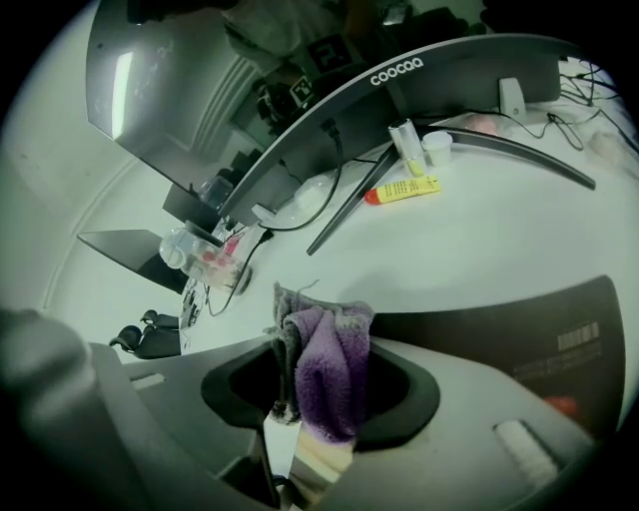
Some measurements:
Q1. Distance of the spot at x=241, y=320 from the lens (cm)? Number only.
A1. 24.6

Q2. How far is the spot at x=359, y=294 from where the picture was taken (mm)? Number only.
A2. 127

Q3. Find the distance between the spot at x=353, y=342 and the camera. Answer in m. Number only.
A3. 0.075

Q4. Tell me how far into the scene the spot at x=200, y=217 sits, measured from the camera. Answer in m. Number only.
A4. 0.739

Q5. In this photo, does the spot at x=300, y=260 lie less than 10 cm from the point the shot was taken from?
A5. No

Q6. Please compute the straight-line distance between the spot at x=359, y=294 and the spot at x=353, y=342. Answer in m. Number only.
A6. 0.056

